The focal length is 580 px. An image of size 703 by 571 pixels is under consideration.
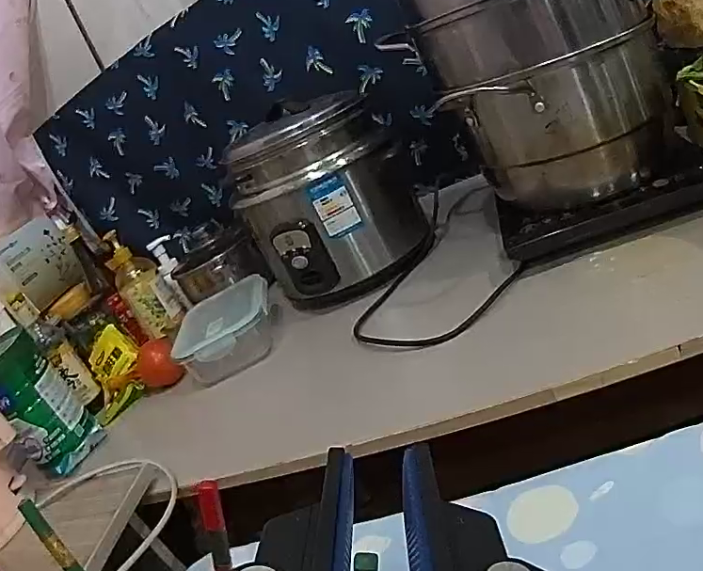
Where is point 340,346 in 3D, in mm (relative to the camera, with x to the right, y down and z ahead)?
(-14, 75, 713)

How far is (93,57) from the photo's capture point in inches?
43.70

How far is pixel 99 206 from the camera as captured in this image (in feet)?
3.827

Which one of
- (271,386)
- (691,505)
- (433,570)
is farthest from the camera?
(271,386)

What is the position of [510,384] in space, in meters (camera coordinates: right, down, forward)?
(0.139, 0.086, 0.494)

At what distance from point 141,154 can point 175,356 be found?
0.521 m

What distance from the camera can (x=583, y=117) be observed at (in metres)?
0.563

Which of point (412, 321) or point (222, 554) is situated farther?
point (412, 321)

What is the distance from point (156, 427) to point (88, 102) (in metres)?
0.684

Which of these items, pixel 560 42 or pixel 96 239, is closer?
pixel 560 42

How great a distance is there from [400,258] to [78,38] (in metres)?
0.882

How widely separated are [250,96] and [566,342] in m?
0.735

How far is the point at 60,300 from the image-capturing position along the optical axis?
1.023 m

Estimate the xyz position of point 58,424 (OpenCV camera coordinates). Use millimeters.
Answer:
(-423, 194, 747)

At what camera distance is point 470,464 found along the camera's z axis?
1.866 feet

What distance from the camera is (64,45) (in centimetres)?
110.4

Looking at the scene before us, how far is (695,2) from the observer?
58.2 centimetres

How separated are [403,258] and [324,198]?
5.66 inches

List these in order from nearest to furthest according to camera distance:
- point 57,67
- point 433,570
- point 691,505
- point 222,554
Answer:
point 433,570 < point 222,554 < point 691,505 < point 57,67

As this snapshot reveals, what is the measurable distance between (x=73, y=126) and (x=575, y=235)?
983 mm

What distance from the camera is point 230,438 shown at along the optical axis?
63.9 cm

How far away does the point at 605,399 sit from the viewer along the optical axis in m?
0.539

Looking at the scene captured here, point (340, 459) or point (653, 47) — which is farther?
point (653, 47)
